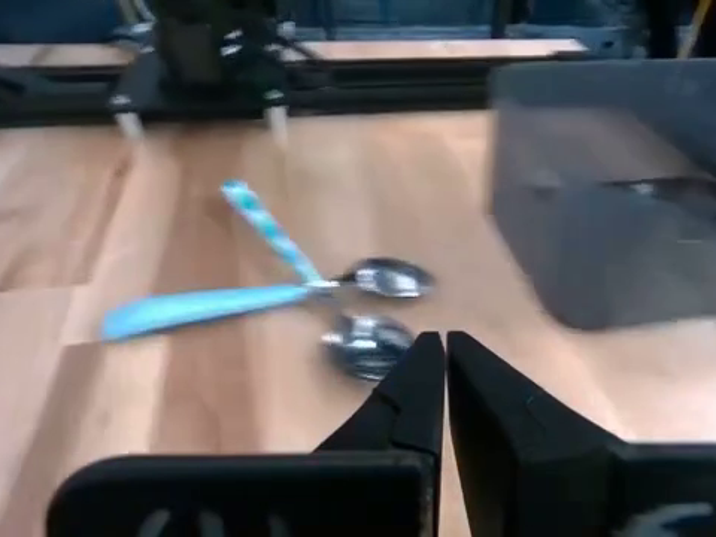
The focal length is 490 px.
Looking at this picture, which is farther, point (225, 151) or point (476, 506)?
point (225, 151)

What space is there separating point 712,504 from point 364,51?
20.70 inches

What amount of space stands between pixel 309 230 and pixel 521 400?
22.6 centimetres

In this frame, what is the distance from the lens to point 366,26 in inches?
124.60

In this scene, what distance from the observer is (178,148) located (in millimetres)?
357

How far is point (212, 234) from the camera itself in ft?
0.929

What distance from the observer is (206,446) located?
0.187 m

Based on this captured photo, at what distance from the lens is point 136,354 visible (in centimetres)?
22.0

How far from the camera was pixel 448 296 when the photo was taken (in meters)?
0.245

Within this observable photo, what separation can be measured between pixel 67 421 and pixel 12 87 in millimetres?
289

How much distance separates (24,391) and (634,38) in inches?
137.01

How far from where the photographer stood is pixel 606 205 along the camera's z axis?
185 millimetres

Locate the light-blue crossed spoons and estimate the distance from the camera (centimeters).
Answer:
(251,300), 23.8 centimeters

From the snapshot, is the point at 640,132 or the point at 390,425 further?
the point at 640,132

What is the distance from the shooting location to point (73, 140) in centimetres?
36.5

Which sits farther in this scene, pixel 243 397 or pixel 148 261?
pixel 148 261

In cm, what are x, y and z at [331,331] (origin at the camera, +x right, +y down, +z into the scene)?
(-1.2, 3.0, 22.8)

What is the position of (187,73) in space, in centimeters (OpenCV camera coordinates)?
(-12.6, -14.4, 37.0)
